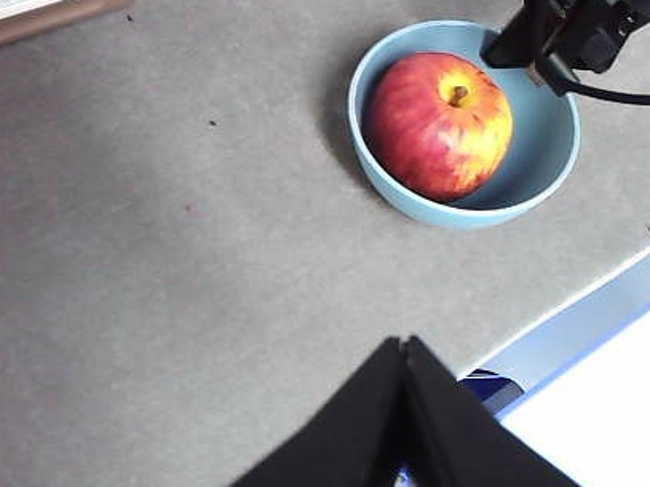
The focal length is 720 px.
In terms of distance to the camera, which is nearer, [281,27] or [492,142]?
[492,142]

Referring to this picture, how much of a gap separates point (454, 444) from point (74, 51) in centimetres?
35.1

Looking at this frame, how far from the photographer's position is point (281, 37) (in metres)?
0.414

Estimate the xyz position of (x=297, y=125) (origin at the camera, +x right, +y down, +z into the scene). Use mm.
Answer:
(-15, -65, 401)

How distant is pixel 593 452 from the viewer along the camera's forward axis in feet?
1.264

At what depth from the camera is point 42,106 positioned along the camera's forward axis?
37.4 centimetres

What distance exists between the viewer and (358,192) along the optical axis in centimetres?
39.8

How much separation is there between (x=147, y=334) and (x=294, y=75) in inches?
6.37

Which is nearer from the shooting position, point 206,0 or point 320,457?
point 320,457

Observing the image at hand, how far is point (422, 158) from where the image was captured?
1.171 feet

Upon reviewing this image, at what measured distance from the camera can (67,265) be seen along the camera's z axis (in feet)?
1.167

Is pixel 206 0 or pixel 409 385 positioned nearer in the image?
pixel 409 385

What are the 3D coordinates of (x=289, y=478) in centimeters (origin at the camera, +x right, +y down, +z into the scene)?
(-0.4, 2.7, 8.5)

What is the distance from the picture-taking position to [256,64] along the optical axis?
40.6 cm

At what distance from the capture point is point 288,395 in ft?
1.180

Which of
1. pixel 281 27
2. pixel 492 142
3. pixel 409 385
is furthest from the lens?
pixel 281 27

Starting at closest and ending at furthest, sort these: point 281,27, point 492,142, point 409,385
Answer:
1. point 409,385
2. point 492,142
3. point 281,27

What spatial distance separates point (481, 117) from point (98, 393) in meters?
0.221

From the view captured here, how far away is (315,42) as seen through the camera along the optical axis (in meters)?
0.418

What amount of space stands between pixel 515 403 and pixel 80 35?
298mm

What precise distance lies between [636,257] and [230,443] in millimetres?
257

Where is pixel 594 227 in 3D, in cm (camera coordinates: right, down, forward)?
(16.3, -0.9, 42.5)

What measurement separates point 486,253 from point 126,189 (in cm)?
19.4
